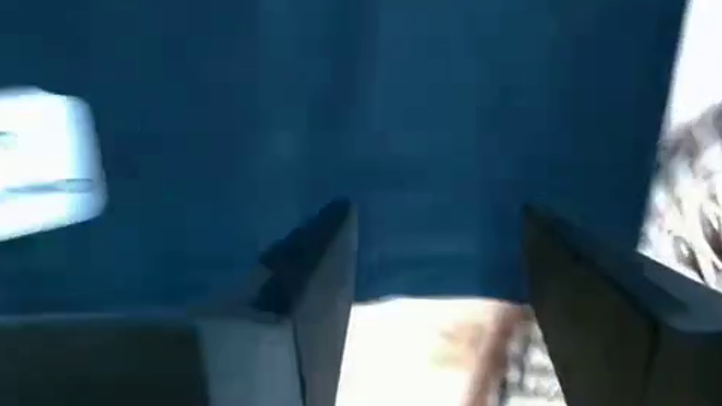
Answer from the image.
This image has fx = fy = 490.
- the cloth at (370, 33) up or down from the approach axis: Up
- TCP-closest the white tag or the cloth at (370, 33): The cloth
